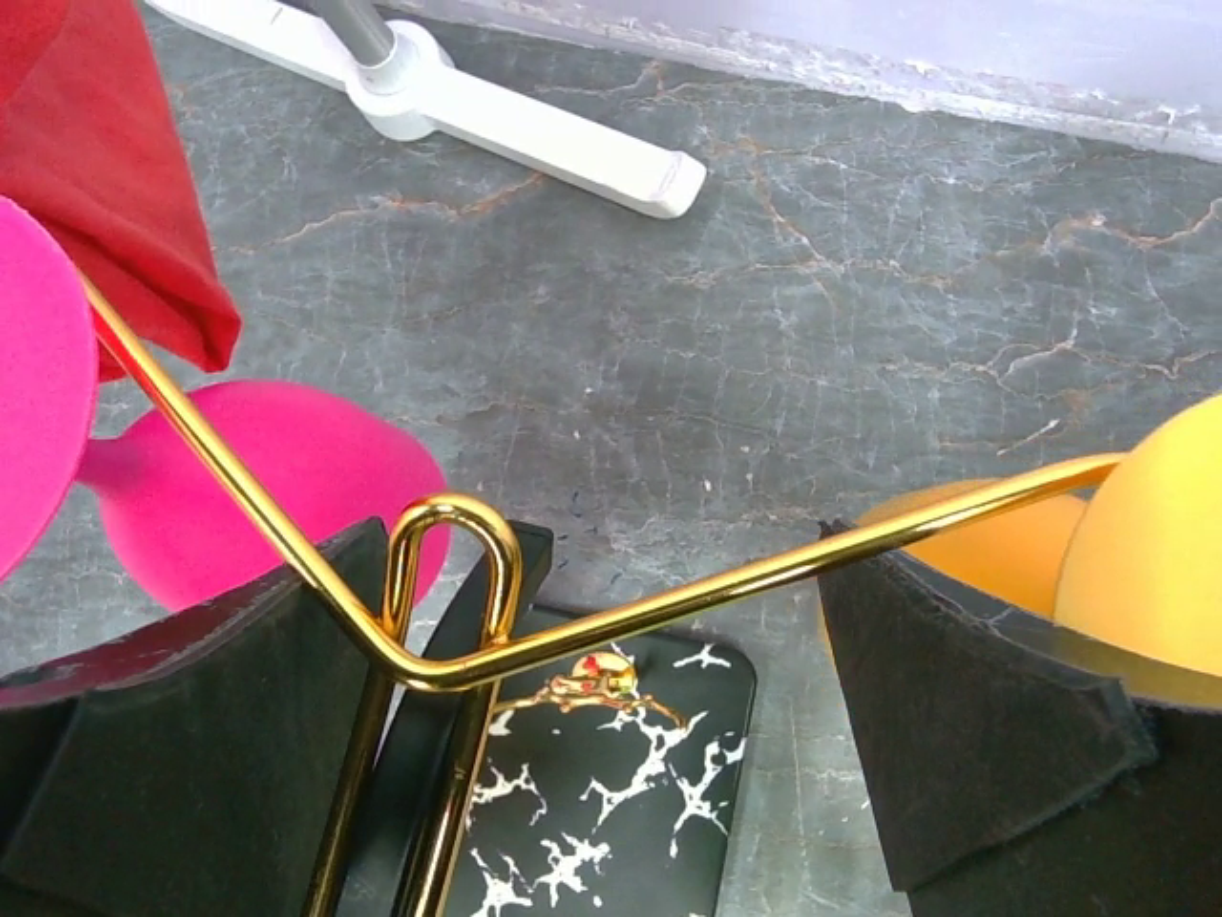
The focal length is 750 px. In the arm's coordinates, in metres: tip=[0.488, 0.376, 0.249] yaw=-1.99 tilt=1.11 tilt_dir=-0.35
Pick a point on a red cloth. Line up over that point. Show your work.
Red cloth: at (90, 148)
Going straight down, the gripper lands at: (668, 591)
Error right in the picture ~ -0.131 m
Error up in the picture ~ 0.103 m
Picture right, in the arm's axes = (cos(yaw), sin(yaw)) = (cos(-1.99), sin(-1.99)) = (-0.407, -0.913)
Picture up, in the arm's axes = (-sin(yaw), cos(yaw)) = (0.913, -0.407)
Move = error right * picture right + error up * picture up = -0.131 * (-0.407, -0.913) + 0.103 * (0.913, -0.407) = (0.147, 0.078) m
Goal = tip + move = (0.488, 0.376) + (0.147, 0.078) = (0.635, 0.454) m
Distance to move = sqrt(0.147**2 + 0.078**2) = 0.166 m
Lined up before the move (within 0.02 m)? 0.166 >= 0.02, so no
